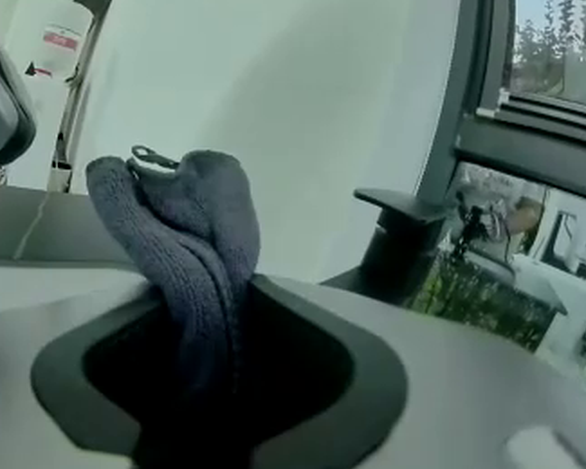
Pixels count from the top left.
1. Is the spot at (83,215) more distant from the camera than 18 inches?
No
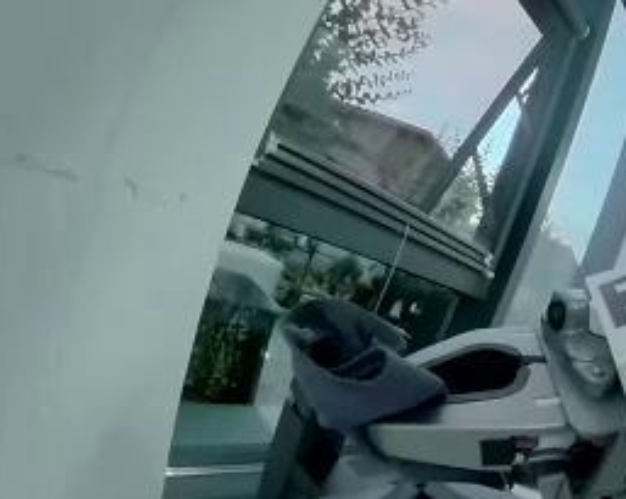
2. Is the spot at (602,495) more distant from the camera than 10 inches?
No
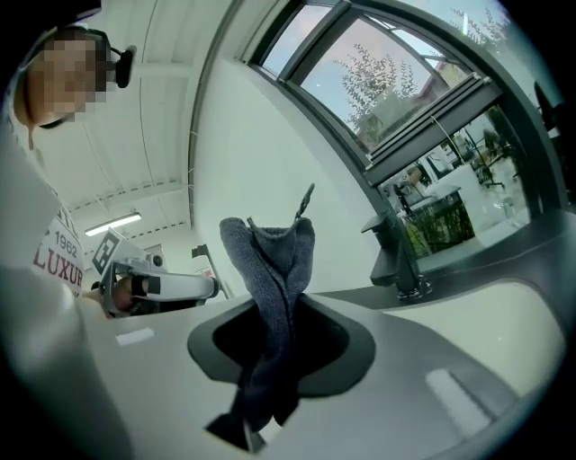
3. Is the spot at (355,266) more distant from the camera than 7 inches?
Yes
